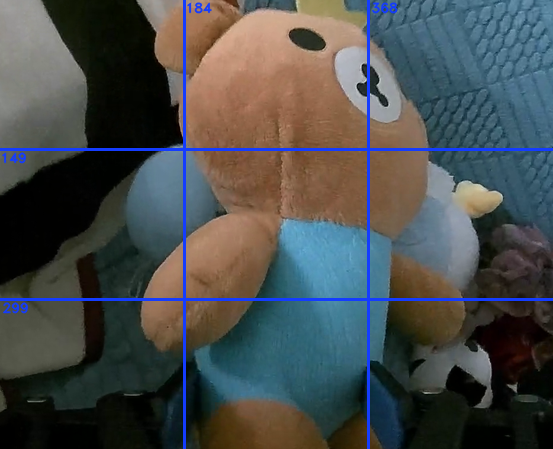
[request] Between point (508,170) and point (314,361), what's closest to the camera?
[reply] point (314,361)
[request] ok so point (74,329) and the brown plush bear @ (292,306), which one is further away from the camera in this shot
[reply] point (74,329)
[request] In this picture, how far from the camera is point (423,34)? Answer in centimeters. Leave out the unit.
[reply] 31.3
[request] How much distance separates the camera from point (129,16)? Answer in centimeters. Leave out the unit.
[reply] 29.2
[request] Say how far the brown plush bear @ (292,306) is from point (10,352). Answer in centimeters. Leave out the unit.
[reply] 16.9
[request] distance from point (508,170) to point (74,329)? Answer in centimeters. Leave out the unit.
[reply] 35.1
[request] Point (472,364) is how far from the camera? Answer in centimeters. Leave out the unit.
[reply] 28.0
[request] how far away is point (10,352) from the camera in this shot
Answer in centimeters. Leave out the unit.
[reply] 20.4
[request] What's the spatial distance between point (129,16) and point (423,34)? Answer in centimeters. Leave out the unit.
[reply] 22.1
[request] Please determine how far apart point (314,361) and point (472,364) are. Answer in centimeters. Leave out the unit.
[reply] 20.1
